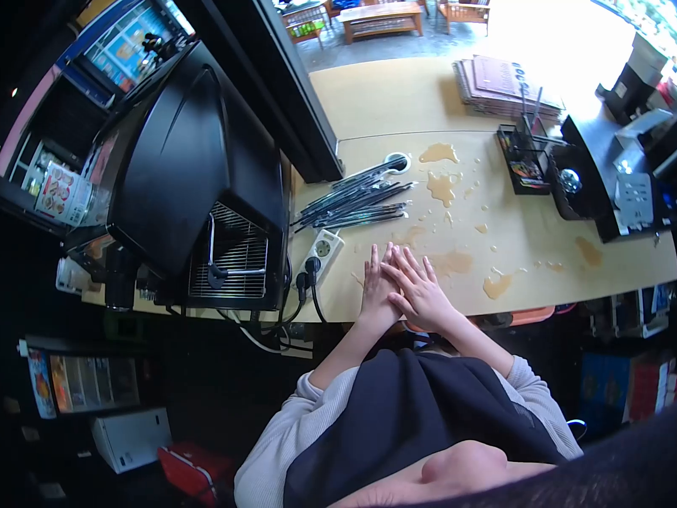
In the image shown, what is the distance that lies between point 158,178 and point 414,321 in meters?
0.431

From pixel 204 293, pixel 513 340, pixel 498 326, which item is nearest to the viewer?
pixel 204 293

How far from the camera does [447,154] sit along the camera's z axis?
1.925 ft

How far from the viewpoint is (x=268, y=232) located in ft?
1.824

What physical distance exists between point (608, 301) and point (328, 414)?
5.161 feet

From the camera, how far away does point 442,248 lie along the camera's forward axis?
0.533 meters

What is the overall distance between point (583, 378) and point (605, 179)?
1.385 m

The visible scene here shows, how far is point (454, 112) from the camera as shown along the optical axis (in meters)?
0.614

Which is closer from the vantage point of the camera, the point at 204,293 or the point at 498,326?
the point at 204,293

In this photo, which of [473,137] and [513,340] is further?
[513,340]

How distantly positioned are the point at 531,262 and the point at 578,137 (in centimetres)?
39.6

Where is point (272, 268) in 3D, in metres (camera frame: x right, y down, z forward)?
(-0.143, 0.031, 0.551)

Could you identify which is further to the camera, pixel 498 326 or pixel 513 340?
pixel 513 340

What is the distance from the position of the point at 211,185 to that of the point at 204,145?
0.059 m

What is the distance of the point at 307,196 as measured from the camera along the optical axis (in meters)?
0.662

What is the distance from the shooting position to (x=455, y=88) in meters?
0.620

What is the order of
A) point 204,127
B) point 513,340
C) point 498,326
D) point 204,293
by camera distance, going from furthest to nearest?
point 513,340 → point 498,326 → point 204,293 → point 204,127

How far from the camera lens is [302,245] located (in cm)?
61.7

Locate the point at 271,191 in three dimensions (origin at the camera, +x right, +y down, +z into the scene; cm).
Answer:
(-13.7, -12.6, 50.7)

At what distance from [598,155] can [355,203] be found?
2.212 feet

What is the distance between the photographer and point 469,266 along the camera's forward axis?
510mm

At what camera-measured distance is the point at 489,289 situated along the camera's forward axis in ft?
1.592

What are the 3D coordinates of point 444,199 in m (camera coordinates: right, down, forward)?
(0.242, -0.129, 0.560)
